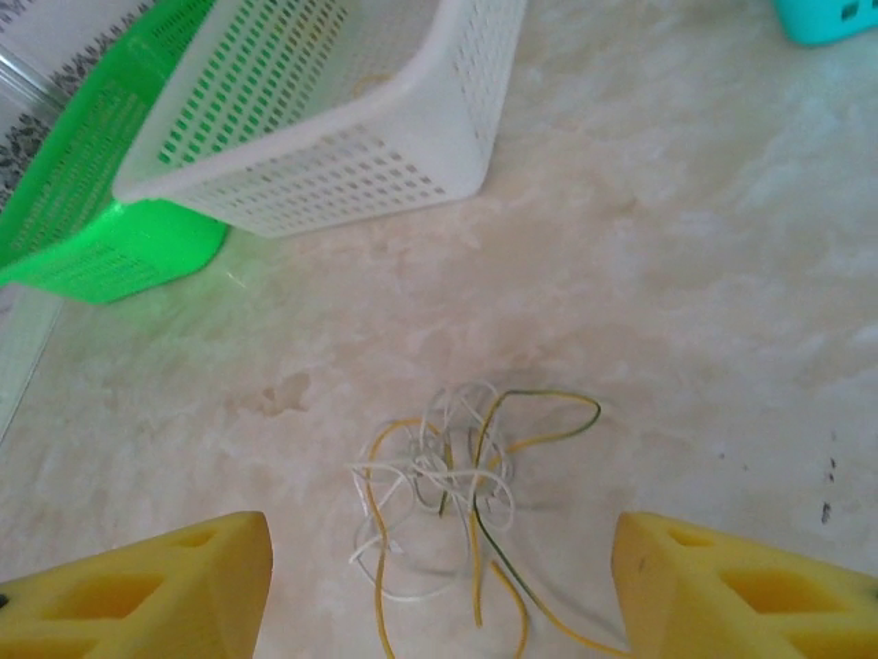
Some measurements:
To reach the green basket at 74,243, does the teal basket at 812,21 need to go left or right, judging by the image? Left.
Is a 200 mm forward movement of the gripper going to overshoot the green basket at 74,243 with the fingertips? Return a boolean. False
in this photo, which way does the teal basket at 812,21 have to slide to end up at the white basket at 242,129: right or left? Left.
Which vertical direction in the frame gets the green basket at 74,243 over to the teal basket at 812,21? Up.
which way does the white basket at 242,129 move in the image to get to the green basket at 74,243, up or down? Down.
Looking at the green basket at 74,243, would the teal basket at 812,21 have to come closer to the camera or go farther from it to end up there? Farther.
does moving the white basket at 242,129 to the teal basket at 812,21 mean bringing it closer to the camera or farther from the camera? Closer.
